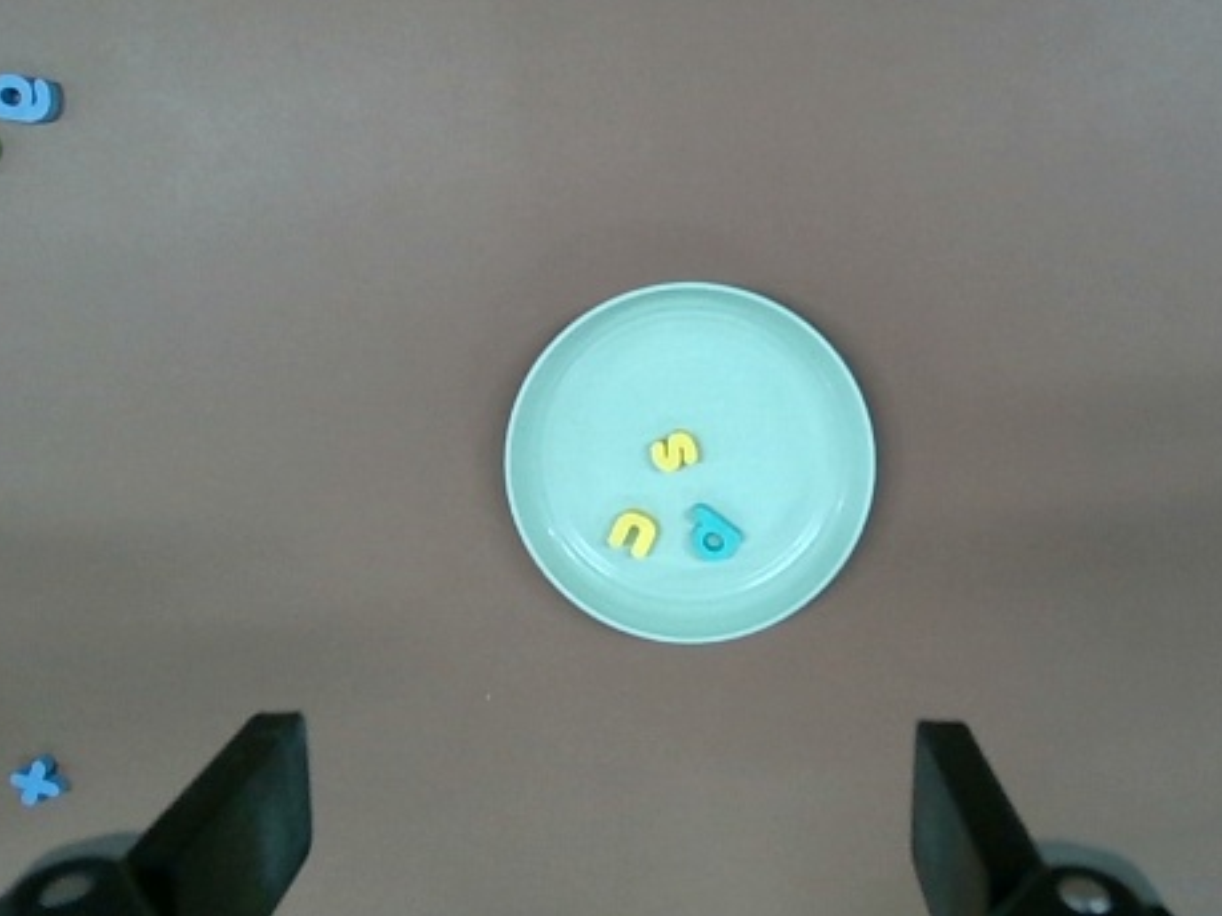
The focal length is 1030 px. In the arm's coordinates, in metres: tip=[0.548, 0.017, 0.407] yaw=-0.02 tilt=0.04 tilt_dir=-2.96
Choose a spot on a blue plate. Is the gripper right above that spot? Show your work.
Blue plate: pixel (720, 366)
Where the gripper would land: (688, 386)
Error right in the image ≈ 0.018 m
Error up in the image ≈ 0.010 m
Image right, in the arm's axes = (cos(yaw), sin(yaw)) = (cos(-0.02), sin(-0.02)) = (1.000, -0.020)
Image up, in the arm's axes = (-sin(yaw), cos(yaw)) = (0.020, 1.000)
Move = error right · image right + error up · image up = 0.018 · (1.000, -0.020) + 0.010 · (0.020, 1.000) = (0.018, 0.010) m
Goal = tip + move = (0.548, 0.017) + (0.018, 0.010) = (0.566, 0.027) m
Length of the move = √(0.018² + 0.010²) = 0.021 m
Lined up (within 0.02 m)? 0.021 ≥ 0.02, so no
